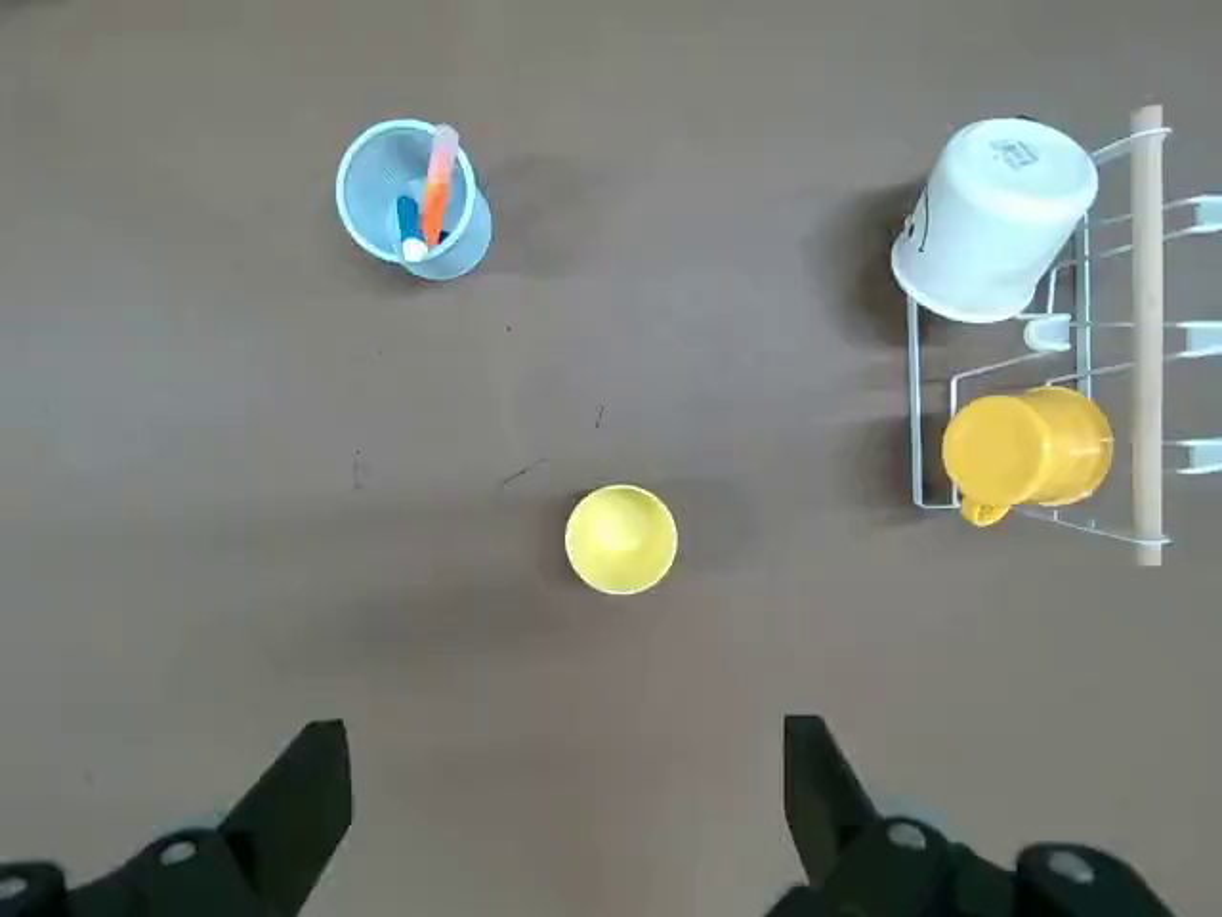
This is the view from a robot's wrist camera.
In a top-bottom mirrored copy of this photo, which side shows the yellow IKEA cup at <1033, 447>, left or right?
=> right
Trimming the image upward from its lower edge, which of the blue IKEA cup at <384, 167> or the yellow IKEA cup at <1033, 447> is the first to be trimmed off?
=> the yellow IKEA cup
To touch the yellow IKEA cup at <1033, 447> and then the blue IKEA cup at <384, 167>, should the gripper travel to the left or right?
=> left
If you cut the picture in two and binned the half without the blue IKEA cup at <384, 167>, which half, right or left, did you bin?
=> right
